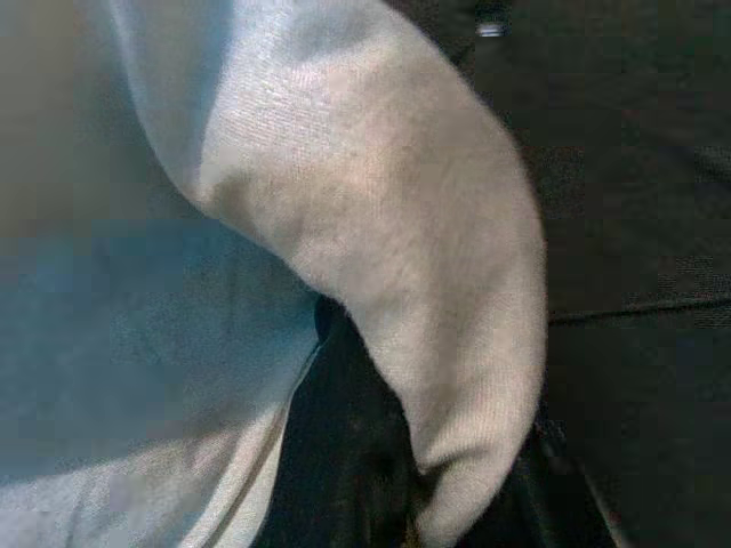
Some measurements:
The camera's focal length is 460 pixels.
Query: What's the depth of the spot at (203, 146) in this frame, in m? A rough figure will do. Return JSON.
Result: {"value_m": 0.06}
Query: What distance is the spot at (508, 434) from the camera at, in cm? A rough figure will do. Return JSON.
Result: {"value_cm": 6}
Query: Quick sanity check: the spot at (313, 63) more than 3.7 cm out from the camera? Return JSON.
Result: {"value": true}
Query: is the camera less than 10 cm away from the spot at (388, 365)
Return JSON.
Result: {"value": true}
